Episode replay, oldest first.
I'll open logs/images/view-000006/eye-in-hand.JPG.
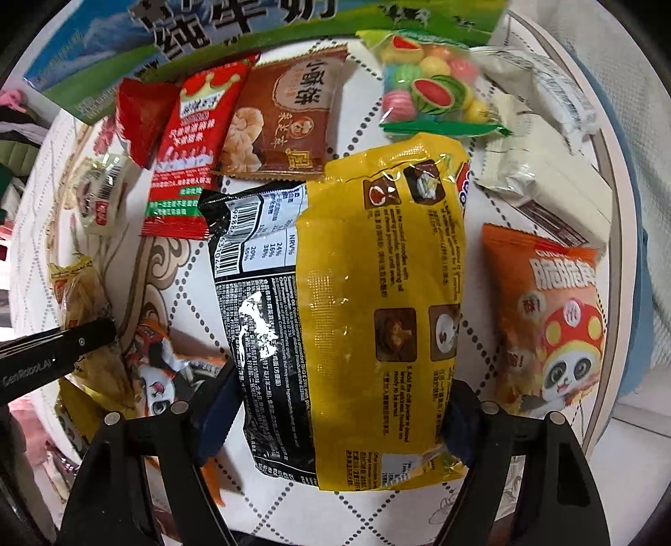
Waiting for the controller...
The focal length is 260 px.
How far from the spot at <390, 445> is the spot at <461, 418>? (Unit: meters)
0.023
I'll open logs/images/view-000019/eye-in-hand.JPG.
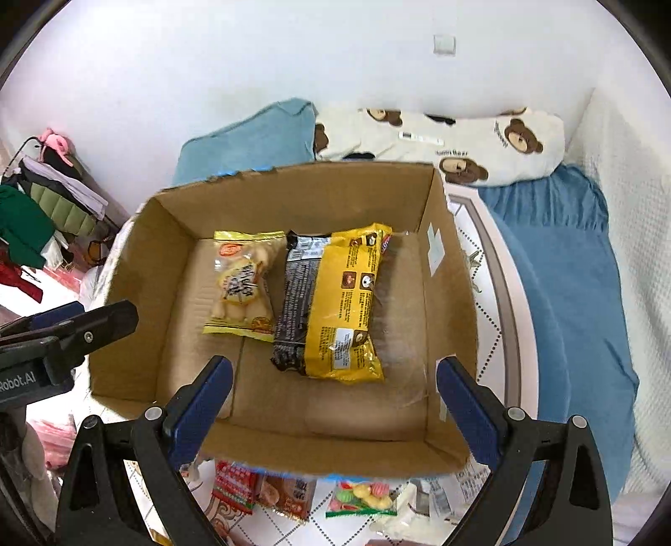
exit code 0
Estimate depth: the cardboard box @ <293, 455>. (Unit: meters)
0.156
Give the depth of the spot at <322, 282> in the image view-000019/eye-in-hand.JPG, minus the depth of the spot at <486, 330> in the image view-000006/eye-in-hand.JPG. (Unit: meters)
0.121
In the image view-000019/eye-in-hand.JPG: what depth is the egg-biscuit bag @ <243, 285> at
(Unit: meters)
0.258
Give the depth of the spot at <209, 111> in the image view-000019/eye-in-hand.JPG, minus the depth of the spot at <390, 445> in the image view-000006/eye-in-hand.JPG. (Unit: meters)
0.790
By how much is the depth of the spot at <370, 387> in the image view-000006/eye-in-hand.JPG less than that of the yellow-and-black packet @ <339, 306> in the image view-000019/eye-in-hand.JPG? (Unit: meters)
0.165
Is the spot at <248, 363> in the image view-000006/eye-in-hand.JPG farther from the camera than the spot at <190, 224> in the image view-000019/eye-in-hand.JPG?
No
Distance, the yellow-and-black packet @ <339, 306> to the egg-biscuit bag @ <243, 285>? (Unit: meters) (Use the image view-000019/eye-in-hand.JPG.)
0.104
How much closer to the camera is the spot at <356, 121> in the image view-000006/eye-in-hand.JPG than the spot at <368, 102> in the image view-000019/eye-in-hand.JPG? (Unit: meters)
0.694
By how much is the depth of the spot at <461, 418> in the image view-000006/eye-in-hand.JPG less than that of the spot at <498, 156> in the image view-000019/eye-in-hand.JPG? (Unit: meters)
0.613
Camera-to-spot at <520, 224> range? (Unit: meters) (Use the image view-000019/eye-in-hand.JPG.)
0.649
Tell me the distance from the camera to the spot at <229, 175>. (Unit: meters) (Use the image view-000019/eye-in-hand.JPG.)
0.236
